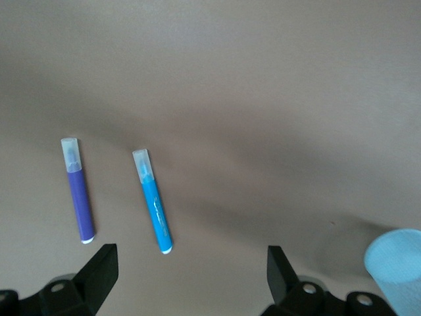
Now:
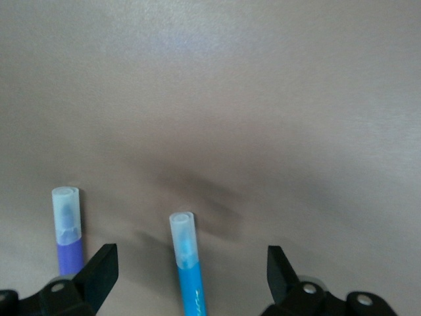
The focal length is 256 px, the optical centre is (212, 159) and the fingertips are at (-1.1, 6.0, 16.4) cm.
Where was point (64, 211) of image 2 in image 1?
[69, 151]
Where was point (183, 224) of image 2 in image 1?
[140, 155]
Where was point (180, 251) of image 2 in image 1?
[140, 172]
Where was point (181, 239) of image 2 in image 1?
[140, 165]
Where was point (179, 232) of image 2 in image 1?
[139, 160]
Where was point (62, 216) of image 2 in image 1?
[68, 155]
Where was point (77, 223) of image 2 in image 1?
[78, 159]
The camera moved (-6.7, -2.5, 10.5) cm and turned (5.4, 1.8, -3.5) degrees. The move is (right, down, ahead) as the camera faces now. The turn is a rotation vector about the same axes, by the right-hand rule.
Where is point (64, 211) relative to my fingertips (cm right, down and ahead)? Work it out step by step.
Match in image 1: (69, 151)
Lens distortion: small
Without the rotation = (69, 151) rotated by (-5.4, -1.8, 3.5) degrees = (58, 166)
Disparity in y = 166 - 211 = -45 px
Pixels from centre = 166 - 159 = 7 px
Depth = (focal length * move down - pixels from centre * move ahead) / disparity = (256 * (-2.5) - 7 * 10.5) / (-45) = (-640 - 73.5) / (-45) = -713.5 / (-45) = 15.9 cm
Right of the camera = (x - centre x) * depth / focal length = (64 - 212) * 15.9 / 256 = -9.2 cm
Down from the camera = (y - centre y) * depth / focal length = (211 - 159) * 15.9 / 256 = 3.2 cm
Offset = (right, down, depth) - fingertips = (-9.2, 3.2, 15.9) - (-1.1, 6.0, 16.4) = (-8.1, -2.8, -0.5) cm
Between the fingers? no
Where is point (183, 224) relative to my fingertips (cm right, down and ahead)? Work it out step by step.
Match in image 1: (140, 155)
Lens distortion: small
Without the rotation = (140, 155) rotated by (-5.4, -1.8, 3.5) degrees = (131, 175)
Disparity in x = 131 - 183 = -52 px
Pixels from centre = 131 - 212 = -81 px
Depth = (focal length * move right - pixels from centre * move ahead) / disparity = (256 * (-6.7) - (-81) * 10.5) / (-52) = (-1715.2 - (-850.5)) / (-52) = -864.7 / (-52) = 16.6 cm
Right of the camera = (x - centre x) * depth / focal length = (183 - 212) * 16.6 / 256 = -1.9 cm
Down from the camera = (y - centre y) * depth / focal length = (224 - 159) * 16.6 / 256 = 4.2 cm
Offset = (right, down, depth) - fingertips = (-1.9, 4.2, 16.6) - (-1.1, 6.0, 16.4) = (-0.8, -1.8, 0.2) cm
Between the fingers? maybe
